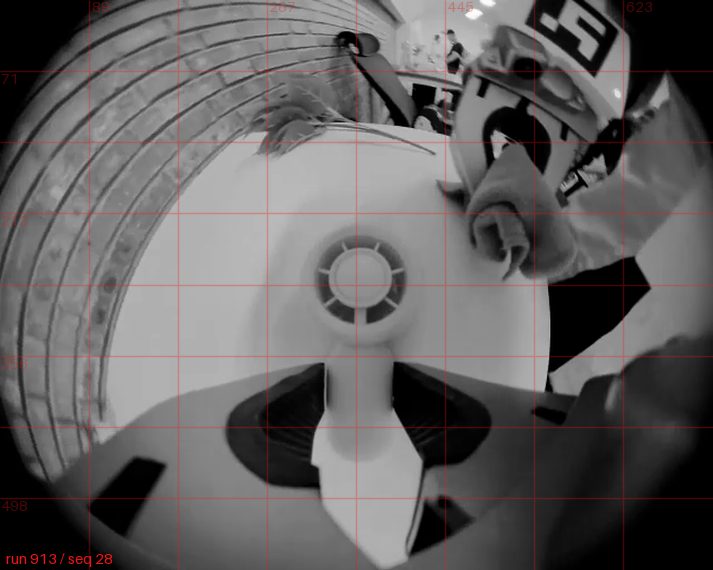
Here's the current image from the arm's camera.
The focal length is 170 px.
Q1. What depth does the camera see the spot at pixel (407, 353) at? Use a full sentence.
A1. The spot at pixel (407, 353) sits 0.117m from the camera.

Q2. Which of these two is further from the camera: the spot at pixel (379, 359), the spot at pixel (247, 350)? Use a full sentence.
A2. Of the spot at pixel (379, 359) and the spot at pixel (247, 350), the more distant from the viewpoint is the spot at pixel (247, 350).

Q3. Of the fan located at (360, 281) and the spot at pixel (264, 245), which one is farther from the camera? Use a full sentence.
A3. As for the spot at pixel (264, 245) and the fan located at (360, 281), the farther away is the spot at pixel (264, 245).

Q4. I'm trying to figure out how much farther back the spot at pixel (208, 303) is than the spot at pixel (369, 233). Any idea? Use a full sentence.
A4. Depth-wise, the spot at pixel (208, 303) exceeds the spot at pixel (369, 233) by 0.041m.

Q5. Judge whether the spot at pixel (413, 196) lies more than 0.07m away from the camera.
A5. Yes

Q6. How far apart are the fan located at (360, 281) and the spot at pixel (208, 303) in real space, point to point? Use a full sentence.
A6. The estimated distance from the spot at pixel (208, 303) to the fan located at (360, 281) is 0.162m.

